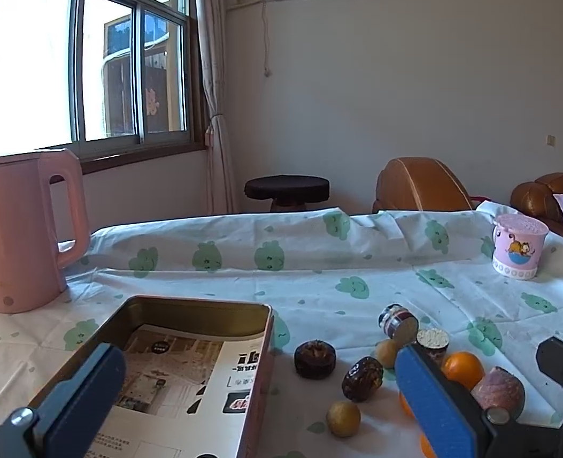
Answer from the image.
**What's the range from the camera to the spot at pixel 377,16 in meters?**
Looks like 2.15 m.

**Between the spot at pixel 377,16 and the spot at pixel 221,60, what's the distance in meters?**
Looks like 1.30 m.

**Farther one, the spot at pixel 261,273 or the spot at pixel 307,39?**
Looks like the spot at pixel 307,39.

